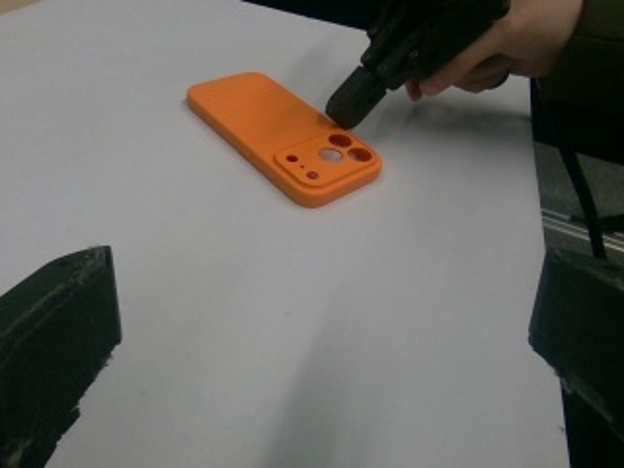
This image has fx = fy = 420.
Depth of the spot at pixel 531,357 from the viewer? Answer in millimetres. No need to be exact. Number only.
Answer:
214
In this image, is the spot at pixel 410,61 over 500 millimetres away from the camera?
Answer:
no
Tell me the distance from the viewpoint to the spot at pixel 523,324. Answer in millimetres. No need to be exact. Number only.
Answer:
227
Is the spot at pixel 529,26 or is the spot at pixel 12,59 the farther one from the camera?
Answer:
spot at pixel 12,59
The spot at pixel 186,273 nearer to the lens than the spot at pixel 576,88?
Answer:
yes
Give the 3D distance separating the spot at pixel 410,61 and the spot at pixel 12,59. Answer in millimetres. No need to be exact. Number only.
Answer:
316
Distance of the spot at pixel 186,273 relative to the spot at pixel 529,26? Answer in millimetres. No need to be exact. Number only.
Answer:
267
